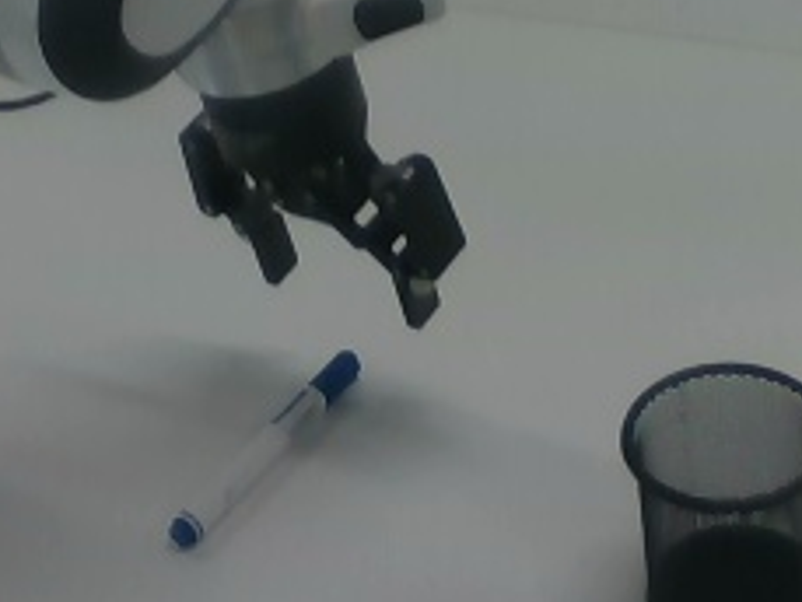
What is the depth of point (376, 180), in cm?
100.4
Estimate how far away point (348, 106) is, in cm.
99.3
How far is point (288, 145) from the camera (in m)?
0.982
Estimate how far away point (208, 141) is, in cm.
106.3
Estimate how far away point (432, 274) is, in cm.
101.5
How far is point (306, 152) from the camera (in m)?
0.986
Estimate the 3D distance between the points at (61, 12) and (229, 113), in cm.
16.2
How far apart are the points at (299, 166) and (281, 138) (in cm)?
1.9
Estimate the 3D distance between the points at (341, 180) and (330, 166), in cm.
0.9
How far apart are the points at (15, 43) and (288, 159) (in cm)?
18.3
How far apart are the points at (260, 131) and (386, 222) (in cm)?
9.0
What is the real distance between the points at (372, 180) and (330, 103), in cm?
4.7
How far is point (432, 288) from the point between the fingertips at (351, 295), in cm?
6.1
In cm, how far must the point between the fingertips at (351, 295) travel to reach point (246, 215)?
7.2
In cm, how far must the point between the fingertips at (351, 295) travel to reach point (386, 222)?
7.6
